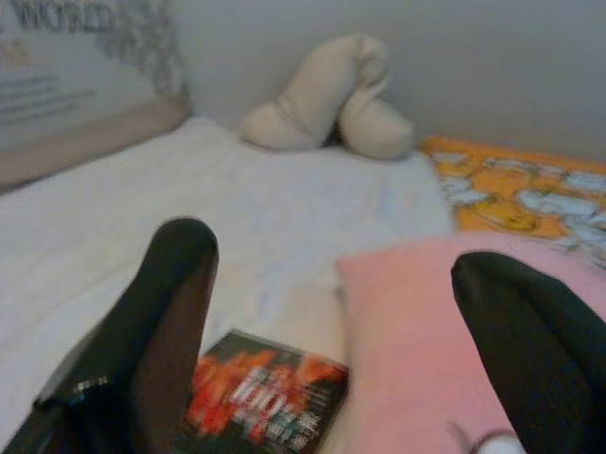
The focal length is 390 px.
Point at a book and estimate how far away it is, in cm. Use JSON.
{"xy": [268, 397], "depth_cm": 32.3}
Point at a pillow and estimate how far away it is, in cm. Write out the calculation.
Location: (297, 122)
Edge pixels: (267, 148), (376, 40)
Size in the image = √((376 − 267)² + (148 − 40)²) = 153 px
Actual size ≈ 37.7 cm
Distance = focal length × actual size / size in the image = 390 × 37.7 / 153 = 96.1 cm
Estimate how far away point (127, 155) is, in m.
0.88
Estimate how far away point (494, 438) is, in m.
0.17
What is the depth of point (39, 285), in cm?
44.6
